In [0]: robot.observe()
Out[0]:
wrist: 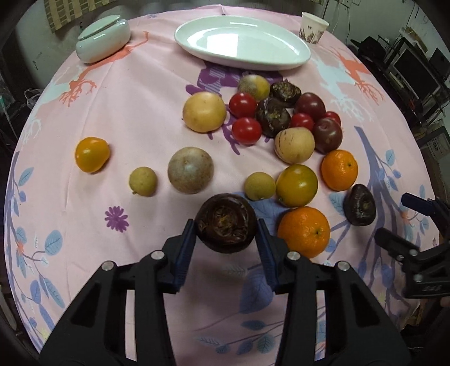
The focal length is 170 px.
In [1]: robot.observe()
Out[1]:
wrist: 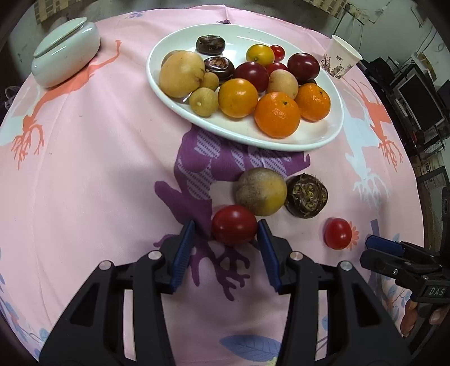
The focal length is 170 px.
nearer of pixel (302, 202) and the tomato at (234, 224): the tomato at (234, 224)
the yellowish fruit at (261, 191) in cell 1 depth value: 0.123 m
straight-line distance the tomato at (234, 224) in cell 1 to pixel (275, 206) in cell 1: 0.036 m
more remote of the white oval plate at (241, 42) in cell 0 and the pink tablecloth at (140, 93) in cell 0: the white oval plate
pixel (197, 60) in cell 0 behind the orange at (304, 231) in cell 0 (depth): 0.112 m
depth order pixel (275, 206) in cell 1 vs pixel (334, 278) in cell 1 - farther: pixel (275, 206) in cell 1
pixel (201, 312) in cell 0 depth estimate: 0.116 m
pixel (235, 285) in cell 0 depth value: 0.129 m
